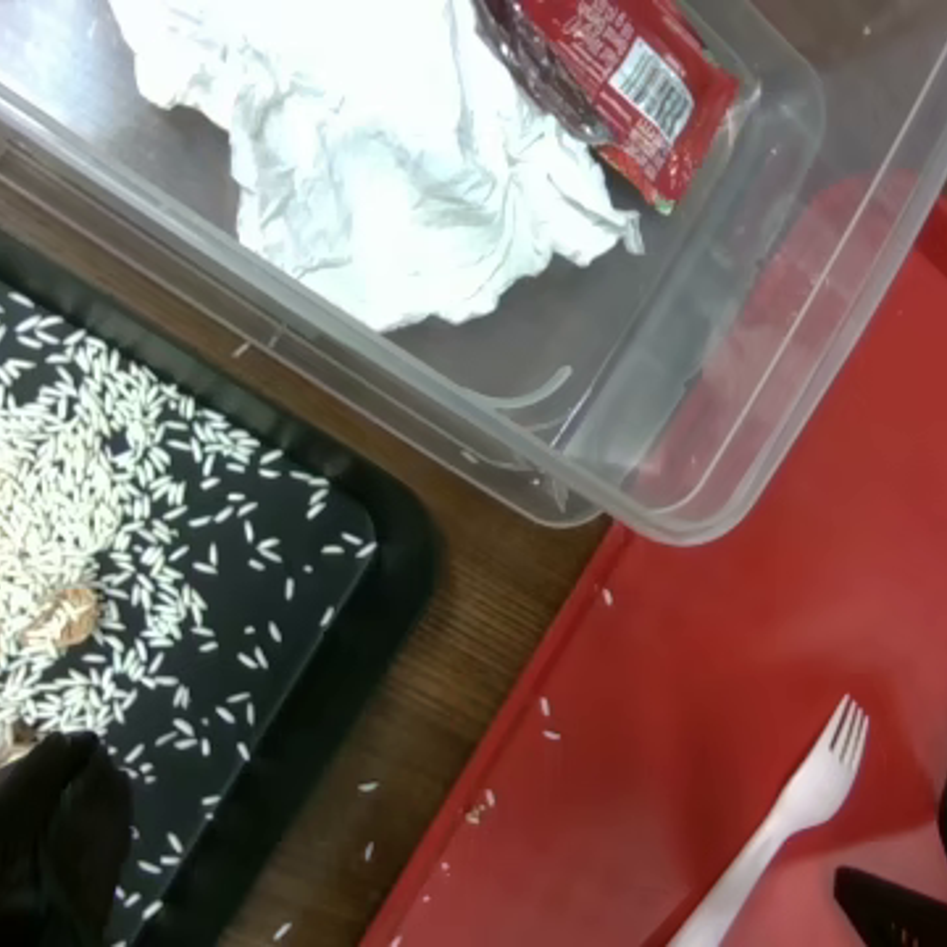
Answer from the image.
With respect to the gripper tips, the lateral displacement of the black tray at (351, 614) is 5.7 centimetres to the left.
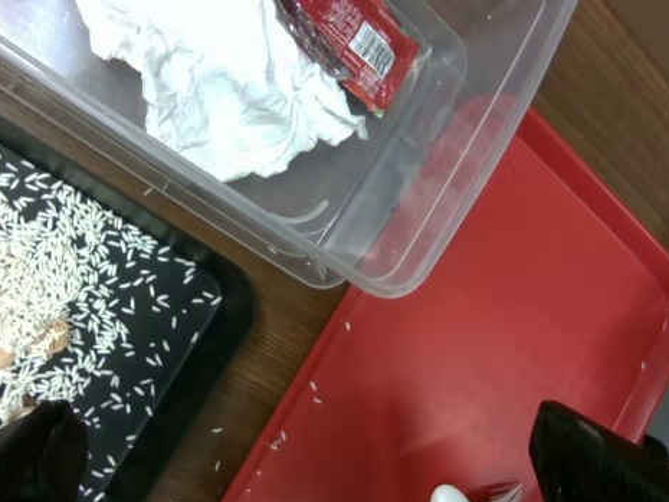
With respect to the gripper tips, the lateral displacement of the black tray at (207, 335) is 5.7 centimetres to the left.
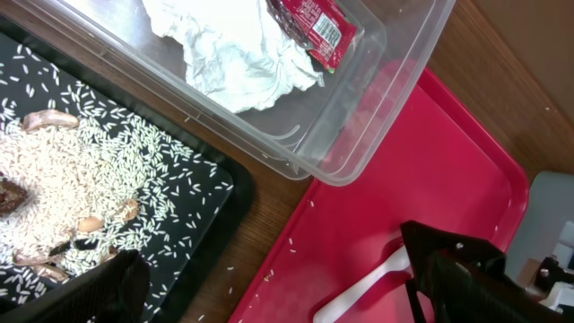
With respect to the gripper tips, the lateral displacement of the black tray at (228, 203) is 5.3 centimetres to the left.
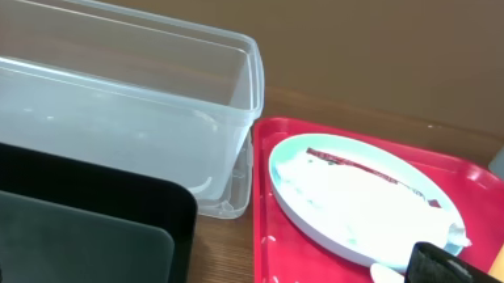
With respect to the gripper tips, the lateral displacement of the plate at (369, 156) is 18.7 centimetres to the right.
